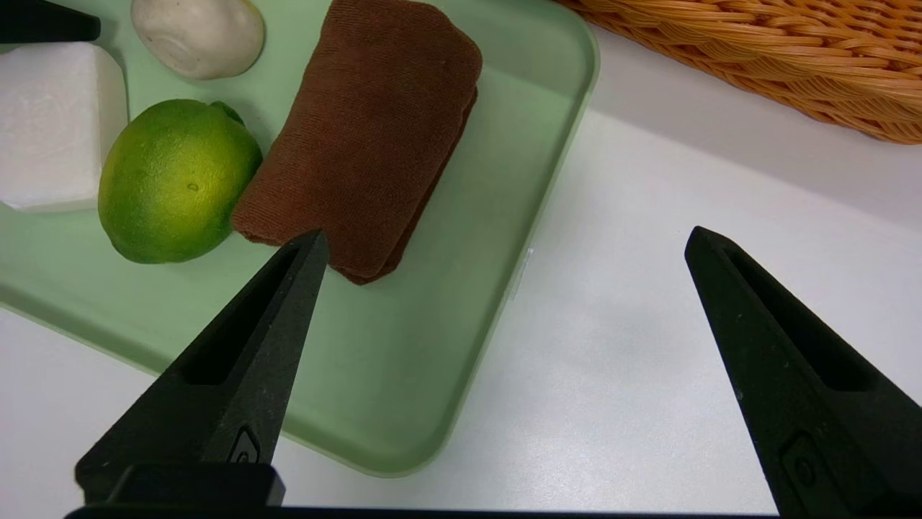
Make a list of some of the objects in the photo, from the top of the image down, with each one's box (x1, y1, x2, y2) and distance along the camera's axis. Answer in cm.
green tray: [0, 0, 598, 476], 25.3 cm
brown folded cloth: [232, 0, 482, 284], 20.9 cm
wicker basket: [558, 0, 922, 144], 17.0 cm
white block: [0, 43, 127, 211], 24.4 cm
green lime: [98, 99, 262, 263], 20.3 cm
black plastic part: [685, 227, 922, 517], 6.8 cm
black plastic part: [76, 232, 328, 504], 6.9 cm

